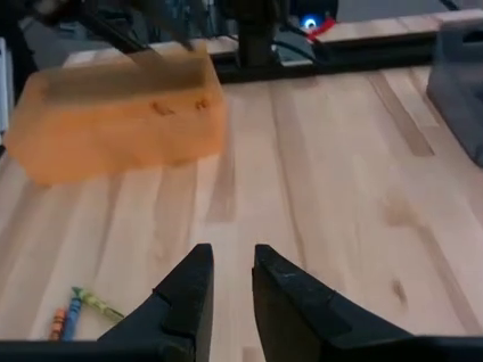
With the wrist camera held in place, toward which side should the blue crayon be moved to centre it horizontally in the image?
Right.

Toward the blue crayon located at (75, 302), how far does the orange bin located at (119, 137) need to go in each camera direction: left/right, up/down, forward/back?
Left by 0.7 inches / down by 6.2 inches / back by 3.5 inches.

